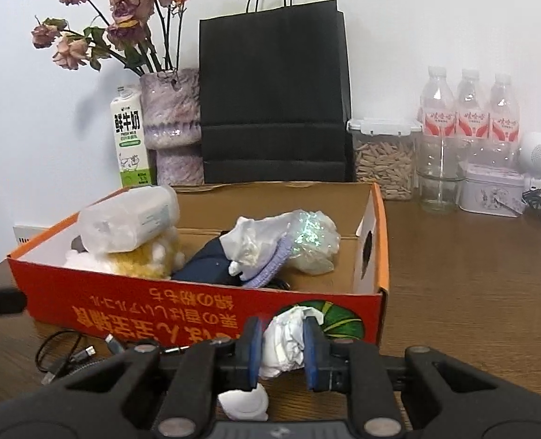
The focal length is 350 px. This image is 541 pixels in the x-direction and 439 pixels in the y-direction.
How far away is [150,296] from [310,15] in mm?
477

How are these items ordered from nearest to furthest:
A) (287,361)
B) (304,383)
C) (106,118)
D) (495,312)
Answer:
(287,361) → (304,383) → (495,312) → (106,118)

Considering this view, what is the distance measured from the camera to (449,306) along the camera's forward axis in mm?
275

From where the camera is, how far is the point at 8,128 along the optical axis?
3.149ft

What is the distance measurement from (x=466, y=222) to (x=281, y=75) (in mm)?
366

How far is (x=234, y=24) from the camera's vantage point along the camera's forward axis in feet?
1.760

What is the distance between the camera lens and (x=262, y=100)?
56.3cm

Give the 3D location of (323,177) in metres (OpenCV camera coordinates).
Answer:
(0.086, -0.069, 0.566)

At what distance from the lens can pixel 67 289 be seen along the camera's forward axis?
24.8cm

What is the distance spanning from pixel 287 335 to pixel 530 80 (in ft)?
2.197

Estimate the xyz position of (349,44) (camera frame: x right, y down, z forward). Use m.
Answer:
(0.143, -0.328, 0.582)

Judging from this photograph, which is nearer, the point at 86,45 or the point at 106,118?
the point at 86,45

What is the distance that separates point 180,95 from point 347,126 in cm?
30.8

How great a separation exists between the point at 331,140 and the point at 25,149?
1029 millimetres

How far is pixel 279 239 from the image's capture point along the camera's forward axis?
25.1 cm

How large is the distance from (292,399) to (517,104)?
1.973ft

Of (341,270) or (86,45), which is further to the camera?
(86,45)

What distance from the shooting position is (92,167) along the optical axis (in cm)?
88.0

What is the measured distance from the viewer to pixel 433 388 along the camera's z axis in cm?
6.4

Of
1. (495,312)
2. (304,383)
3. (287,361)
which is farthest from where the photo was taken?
(495,312)

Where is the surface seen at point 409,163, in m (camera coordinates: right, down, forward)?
(0.220, -0.091, 0.524)

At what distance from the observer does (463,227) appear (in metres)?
0.432

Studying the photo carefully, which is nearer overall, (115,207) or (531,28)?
(115,207)
